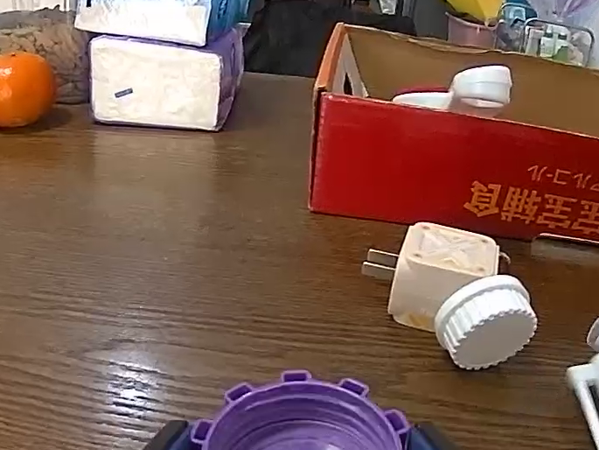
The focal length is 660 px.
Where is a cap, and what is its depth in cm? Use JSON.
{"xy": [484, 321], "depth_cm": 23.9}
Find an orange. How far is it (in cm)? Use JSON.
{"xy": [13, 93], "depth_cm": 42.9}
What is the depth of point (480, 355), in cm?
25.2
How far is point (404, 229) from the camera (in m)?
0.360
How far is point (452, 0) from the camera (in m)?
2.529
